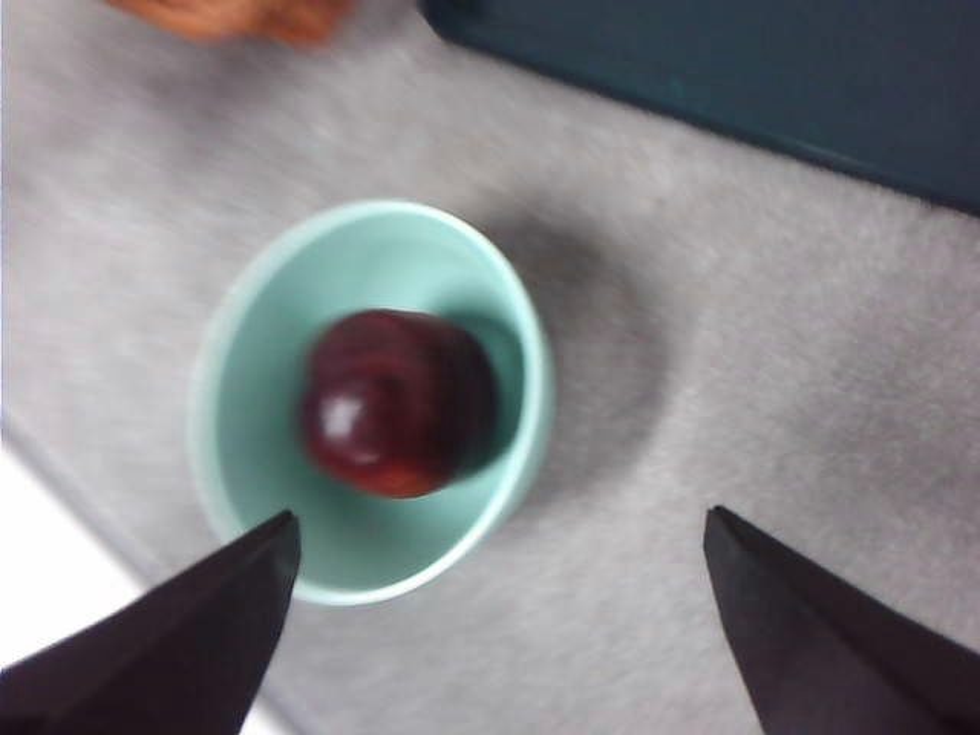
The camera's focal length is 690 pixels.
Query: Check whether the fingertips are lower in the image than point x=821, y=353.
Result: Yes.
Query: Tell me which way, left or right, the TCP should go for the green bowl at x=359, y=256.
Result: Left, as far as I can tell.
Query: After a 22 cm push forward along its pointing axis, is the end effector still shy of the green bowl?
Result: No
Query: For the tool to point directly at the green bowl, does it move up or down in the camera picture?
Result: I'd say up.
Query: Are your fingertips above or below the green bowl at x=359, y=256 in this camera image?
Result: In the camera image, the fingertips are below the green bowl at x=359, y=256.
